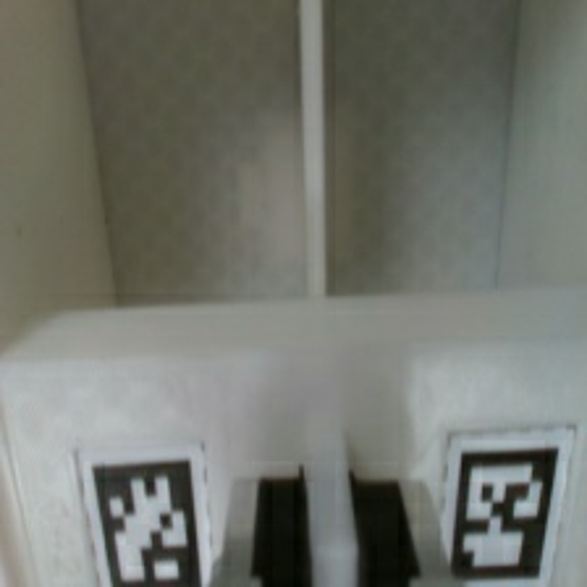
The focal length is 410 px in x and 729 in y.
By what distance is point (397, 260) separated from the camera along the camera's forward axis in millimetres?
133

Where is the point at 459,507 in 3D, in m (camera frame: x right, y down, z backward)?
(0.029, 0.022, -0.074)

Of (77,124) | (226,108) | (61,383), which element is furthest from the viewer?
(226,108)

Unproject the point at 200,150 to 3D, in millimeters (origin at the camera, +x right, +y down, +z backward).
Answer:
(-29, -23, -124)

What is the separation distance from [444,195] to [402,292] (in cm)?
2.1

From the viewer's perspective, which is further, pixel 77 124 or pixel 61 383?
pixel 77 124

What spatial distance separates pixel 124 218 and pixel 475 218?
109 millimetres

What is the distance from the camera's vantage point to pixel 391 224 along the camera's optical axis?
13.0 cm

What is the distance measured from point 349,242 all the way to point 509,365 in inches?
2.64

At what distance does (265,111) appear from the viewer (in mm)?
122

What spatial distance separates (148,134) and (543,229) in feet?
0.365

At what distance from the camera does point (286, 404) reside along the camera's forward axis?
0.070 metres

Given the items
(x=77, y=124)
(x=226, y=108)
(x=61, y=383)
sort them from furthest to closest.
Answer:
(x=226, y=108), (x=77, y=124), (x=61, y=383)

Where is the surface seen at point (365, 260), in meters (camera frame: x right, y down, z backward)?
(0.022, -0.005, -0.133)

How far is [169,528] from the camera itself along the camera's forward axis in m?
0.075

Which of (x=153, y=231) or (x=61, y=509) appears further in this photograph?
(x=153, y=231)

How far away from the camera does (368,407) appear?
0.070 m

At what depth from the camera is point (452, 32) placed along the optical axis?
0.387 ft

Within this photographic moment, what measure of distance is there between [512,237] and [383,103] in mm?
45

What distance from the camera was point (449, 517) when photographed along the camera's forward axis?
0.075 meters

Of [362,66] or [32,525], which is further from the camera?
[362,66]

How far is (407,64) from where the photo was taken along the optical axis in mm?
120

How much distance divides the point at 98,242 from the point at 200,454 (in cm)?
6.9
